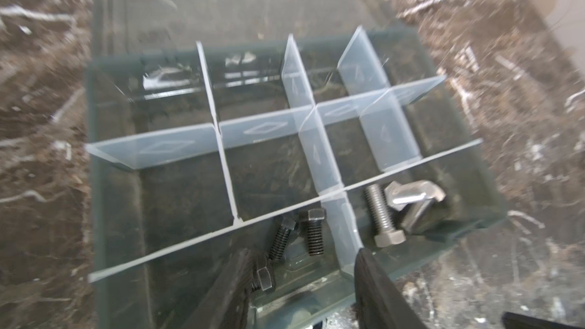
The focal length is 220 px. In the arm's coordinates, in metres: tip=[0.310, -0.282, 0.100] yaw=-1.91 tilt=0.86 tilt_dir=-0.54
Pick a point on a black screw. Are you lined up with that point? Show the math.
Black screw: at (288, 223)
Going straight down, the gripper lands at: (274, 249)
Gap right in the picture ≈ 0.010 m
Gap up in the picture ≈ 0.017 m
Picture right, in the arm's axes = (cos(yaw), sin(yaw)) = (cos(-1.91), sin(-1.91)) = (-0.333, -0.943)
Picture up, in the arm's axes = (-sin(yaw), cos(yaw)) = (0.943, -0.333)
Move = gap right · picture right + gap up · picture up = 0.010 · (-0.333, -0.943) + 0.017 · (0.943, -0.333) = (0.013, -0.015) m
New position = tip + move = (0.310, -0.282) + (0.013, -0.015) = (0.323, -0.297) m
Length of the move = √(0.013² + (-0.015)²) = 0.01985 m
Lined up (within 0.02 m)? 0.01985 < 0.02, so yes
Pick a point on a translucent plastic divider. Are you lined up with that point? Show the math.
Translucent plastic divider: at (146, 150)
Going straight down, the gripper lands at: (274, 249)
Gap right in the picture ≈ -0.094 m
Gap up in the picture ≈ 0.061 m
Picture right, in the arm's axes = (cos(yaw), sin(yaw)) = (cos(-1.91), sin(-1.91)) = (-0.333, -0.943)
Picture up, in the arm's axes = (-sin(yaw), cos(yaw)) = (0.943, -0.333)
Move = gap right · picture right + gap up · picture up = -0.094 · (-0.333, -0.943) + 0.061 · (0.943, -0.333) = (0.089, 0.068) m
New position = tip + move = (0.310, -0.282) + (0.089, 0.068) = (0.399, -0.214) m
Length of the move = √(0.089² + 0.068²) = 0.112 m
Lined up (within 0.02 m)? 0.112 ≥ 0.02, so no
